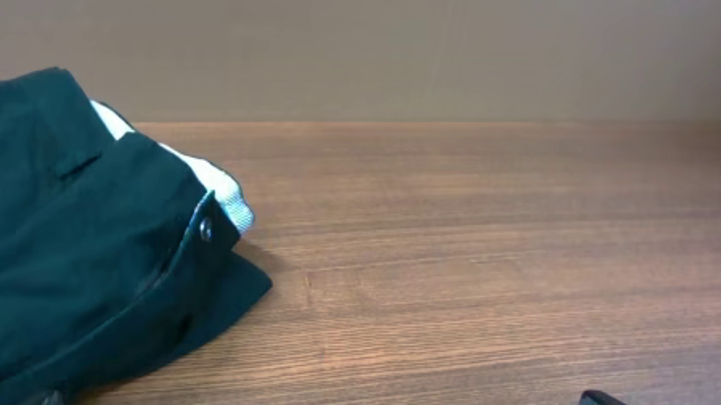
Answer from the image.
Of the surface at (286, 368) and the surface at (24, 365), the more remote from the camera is the surface at (286, 368).
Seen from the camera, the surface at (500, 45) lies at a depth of 63cm.
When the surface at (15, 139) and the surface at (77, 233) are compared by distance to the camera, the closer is the surface at (77, 233).
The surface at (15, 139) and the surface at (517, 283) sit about 36cm from each other.
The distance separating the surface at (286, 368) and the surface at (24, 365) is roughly 14cm.
